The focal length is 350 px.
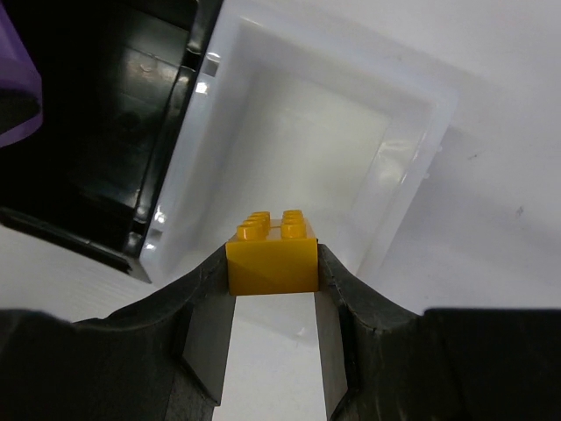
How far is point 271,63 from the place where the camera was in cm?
20.1

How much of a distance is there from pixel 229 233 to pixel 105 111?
0.406ft

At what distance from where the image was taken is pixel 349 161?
9.64 inches

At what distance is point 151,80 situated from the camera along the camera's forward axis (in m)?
0.24

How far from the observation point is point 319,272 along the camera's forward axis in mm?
120

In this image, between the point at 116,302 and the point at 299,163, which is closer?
the point at 299,163

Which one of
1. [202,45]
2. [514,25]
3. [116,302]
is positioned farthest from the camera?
[116,302]

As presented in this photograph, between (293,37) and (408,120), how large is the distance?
7.3 centimetres

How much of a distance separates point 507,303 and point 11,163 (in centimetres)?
36.3

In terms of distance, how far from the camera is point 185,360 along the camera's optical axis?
0.239 feet

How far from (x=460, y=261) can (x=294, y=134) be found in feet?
0.51

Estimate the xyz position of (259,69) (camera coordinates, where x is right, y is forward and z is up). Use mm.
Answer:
(-18, 218, 88)

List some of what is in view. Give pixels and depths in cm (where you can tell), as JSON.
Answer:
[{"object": "yellow brick", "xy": [271, 256], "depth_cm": 11.9}, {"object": "clear bin", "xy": [422, 98]}]

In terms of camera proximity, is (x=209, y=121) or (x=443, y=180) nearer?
(x=209, y=121)

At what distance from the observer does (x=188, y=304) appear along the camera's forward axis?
0.271ft

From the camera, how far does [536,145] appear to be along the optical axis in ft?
0.79

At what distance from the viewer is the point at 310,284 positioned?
120 millimetres

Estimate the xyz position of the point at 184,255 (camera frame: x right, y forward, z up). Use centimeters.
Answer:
(-7.4, 24.6, -3.4)
